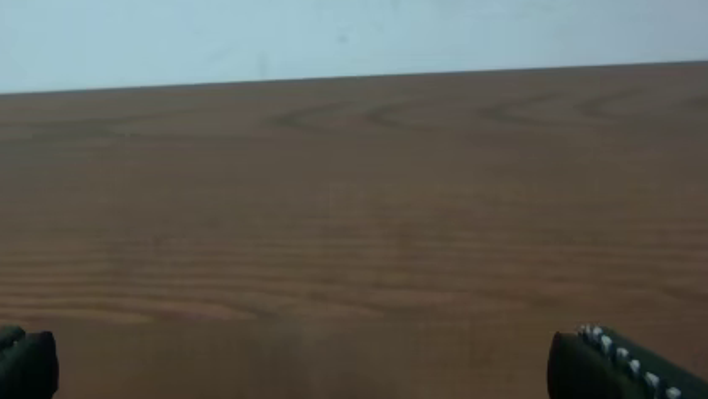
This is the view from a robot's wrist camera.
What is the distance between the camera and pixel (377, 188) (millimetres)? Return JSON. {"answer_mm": 432}
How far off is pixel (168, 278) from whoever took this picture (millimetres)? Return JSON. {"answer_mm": 348}
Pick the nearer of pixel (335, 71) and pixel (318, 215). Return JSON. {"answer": "pixel (318, 215)"}
